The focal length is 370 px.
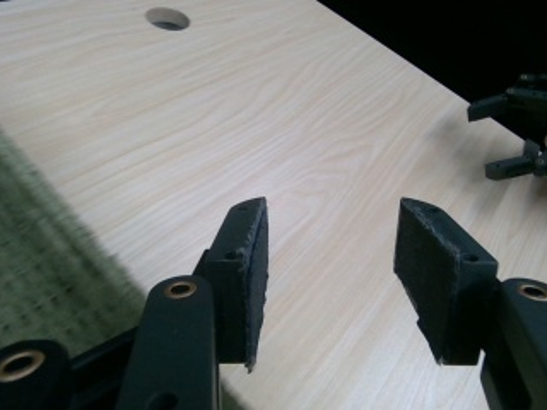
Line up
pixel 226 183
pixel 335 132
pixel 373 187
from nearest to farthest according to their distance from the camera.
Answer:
1. pixel 226 183
2. pixel 373 187
3. pixel 335 132

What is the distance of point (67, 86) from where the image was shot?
336mm

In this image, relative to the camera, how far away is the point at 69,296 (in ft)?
0.759

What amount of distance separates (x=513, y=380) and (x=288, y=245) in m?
0.234

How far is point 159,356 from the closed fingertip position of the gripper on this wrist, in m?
0.069

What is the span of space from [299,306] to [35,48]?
33.2 centimetres

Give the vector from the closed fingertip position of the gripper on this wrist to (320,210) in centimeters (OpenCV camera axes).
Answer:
(2.3, -0.2, 21.0)

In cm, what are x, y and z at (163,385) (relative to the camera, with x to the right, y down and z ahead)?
(-1.4, 2.4, 5.0)

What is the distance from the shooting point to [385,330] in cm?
26.9

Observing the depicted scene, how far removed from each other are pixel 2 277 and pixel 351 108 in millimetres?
354

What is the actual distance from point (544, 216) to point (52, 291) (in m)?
0.469

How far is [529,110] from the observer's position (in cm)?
37.4

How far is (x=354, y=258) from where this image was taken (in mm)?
301

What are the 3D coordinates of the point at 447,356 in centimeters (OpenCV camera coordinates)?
(3.6, 3.2, 7.5)

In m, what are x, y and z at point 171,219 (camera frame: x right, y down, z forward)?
(-0.075, 0.011, 0.283)

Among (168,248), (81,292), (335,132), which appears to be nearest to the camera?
(81,292)

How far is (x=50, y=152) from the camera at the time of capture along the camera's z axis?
29.2 centimetres

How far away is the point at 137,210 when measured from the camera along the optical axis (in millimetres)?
280

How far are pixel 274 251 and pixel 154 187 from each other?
10.6cm

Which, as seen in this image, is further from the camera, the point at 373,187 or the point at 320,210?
the point at 373,187

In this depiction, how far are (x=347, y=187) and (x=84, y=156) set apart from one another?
22.3cm

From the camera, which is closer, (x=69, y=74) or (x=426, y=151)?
(x=69, y=74)

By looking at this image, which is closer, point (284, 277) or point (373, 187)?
point (284, 277)

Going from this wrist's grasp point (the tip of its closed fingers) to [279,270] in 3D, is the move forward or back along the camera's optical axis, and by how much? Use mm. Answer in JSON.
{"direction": "forward", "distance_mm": 165}

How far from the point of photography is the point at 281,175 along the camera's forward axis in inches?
13.24

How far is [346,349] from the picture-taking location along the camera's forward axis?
0.832ft

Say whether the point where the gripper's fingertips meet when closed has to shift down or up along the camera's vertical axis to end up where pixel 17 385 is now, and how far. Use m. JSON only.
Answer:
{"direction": "down", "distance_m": 0.017}
